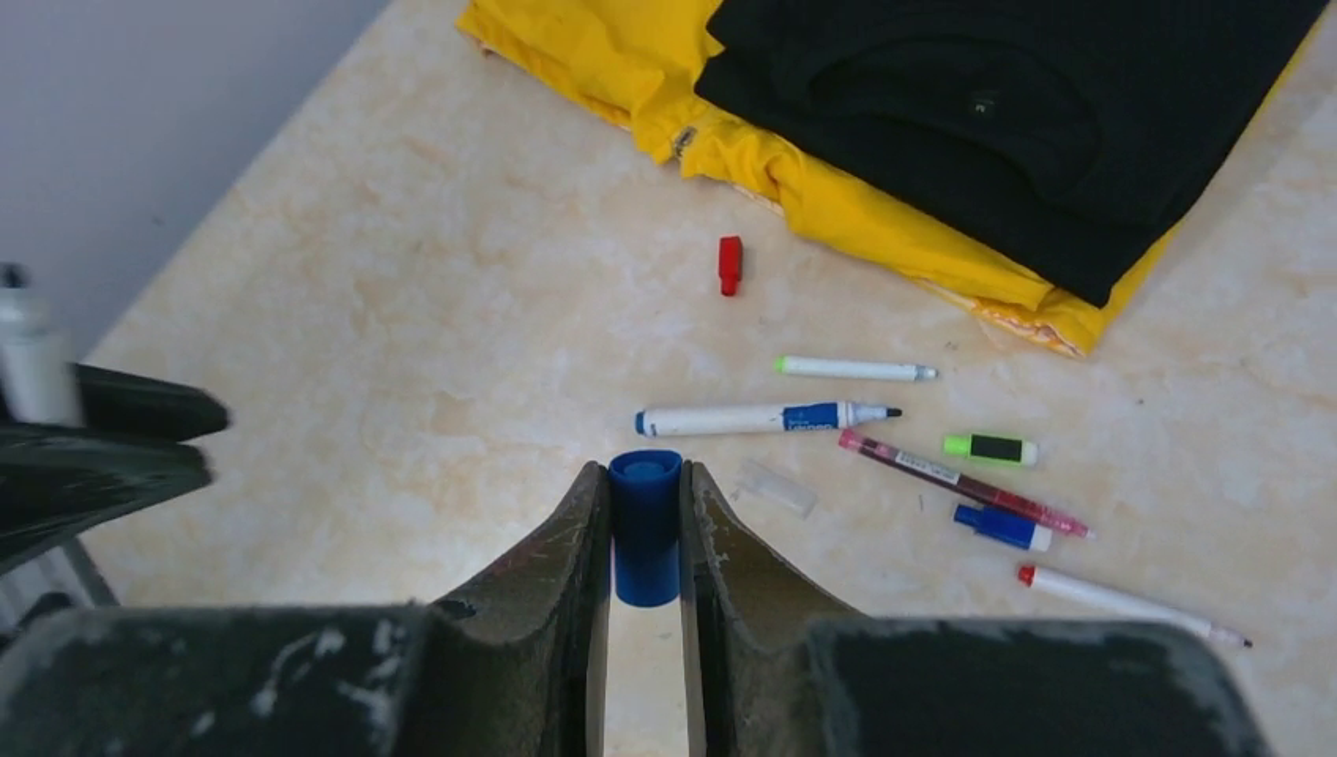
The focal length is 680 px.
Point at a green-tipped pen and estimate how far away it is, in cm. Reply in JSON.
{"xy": [852, 369], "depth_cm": 35.3}
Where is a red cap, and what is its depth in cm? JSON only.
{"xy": [729, 264], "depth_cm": 39.1}
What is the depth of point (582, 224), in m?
0.445
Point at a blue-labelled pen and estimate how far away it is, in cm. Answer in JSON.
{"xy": [757, 420], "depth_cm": 35.9}
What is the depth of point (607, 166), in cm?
45.5
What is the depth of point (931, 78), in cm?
36.2
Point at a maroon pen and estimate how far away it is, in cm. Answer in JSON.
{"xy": [962, 481], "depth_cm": 32.0}
